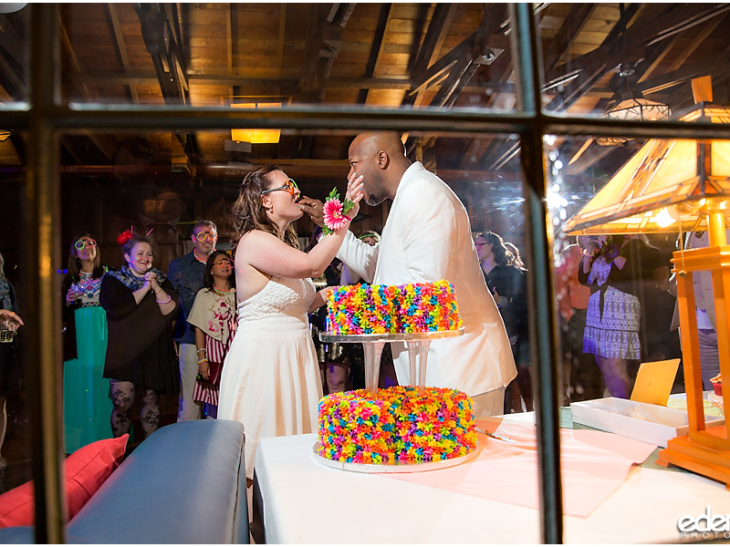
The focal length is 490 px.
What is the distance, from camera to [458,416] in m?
0.97

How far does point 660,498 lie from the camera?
2.20ft

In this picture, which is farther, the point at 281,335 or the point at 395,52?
the point at 395,52

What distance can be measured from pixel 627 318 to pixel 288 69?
2778 mm

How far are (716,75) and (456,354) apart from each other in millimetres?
1878

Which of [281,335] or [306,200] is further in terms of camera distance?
[306,200]

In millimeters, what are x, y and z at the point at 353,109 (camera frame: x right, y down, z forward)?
(-8, -117, 352)

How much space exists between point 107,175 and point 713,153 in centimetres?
345

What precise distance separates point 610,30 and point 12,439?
161 inches

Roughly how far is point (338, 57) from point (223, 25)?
0.62 meters

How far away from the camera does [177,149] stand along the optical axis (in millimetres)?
3278

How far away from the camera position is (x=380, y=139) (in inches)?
75.2

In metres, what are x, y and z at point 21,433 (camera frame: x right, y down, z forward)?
(-2.13, 0.99, 2.98)

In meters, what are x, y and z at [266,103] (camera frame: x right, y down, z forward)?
(-0.59, -1.01, 2.91)

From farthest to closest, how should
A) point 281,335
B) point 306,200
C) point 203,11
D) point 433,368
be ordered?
point 306,200, point 203,11, point 281,335, point 433,368

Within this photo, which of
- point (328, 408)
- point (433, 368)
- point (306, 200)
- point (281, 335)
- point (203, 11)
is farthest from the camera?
point (306, 200)

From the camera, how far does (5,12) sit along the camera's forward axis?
220 centimetres

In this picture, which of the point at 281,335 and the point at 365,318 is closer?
the point at 365,318

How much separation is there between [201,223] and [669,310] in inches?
126

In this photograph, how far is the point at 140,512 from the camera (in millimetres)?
526

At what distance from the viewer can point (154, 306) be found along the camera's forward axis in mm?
2974

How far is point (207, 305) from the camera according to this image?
2.93 metres

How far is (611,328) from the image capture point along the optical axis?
11.2 ft
